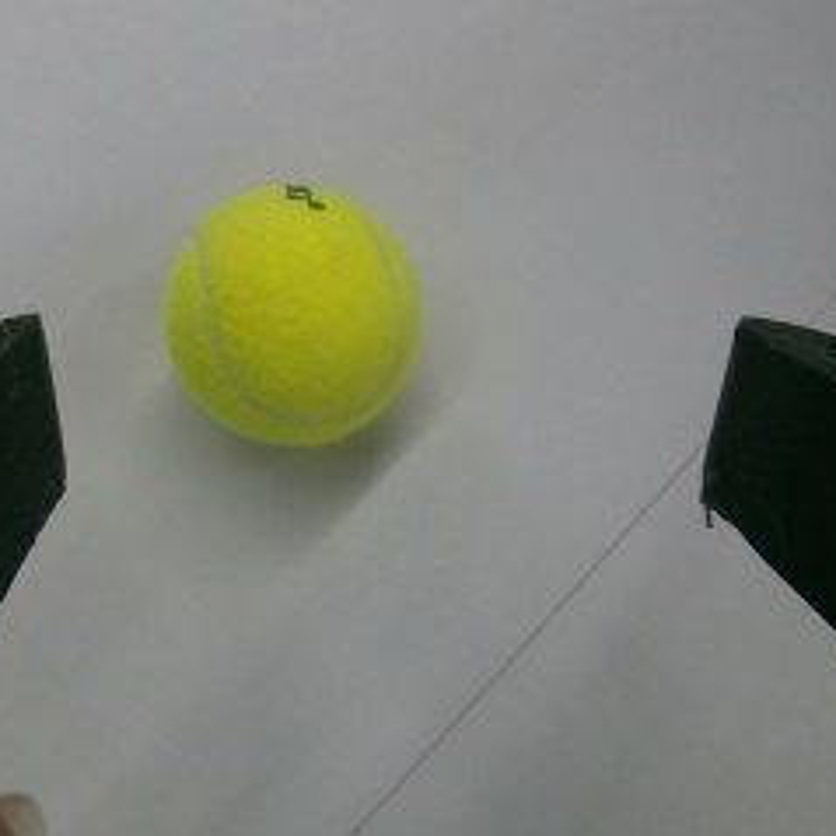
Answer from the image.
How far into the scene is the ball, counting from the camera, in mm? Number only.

167

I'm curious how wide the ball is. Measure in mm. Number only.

61

